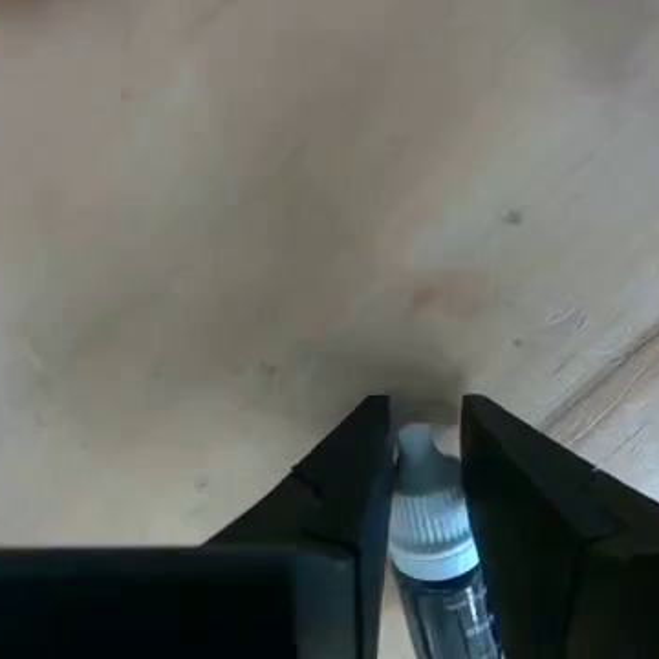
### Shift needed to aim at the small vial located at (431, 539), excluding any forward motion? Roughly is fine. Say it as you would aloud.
left: two millimetres, down: fourteen millimetres

